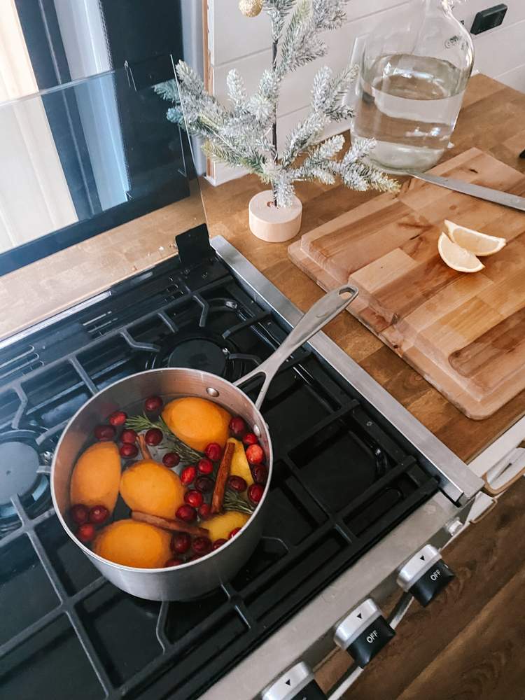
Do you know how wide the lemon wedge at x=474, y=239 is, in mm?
25 millimeters

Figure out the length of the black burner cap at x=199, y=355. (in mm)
56 millimeters

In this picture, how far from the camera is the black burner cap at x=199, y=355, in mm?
802 millimeters

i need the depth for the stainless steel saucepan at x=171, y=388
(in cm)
71.3 centimeters

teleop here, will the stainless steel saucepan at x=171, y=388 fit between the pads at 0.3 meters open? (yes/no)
Yes

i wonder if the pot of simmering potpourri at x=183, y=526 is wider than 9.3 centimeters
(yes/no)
Yes

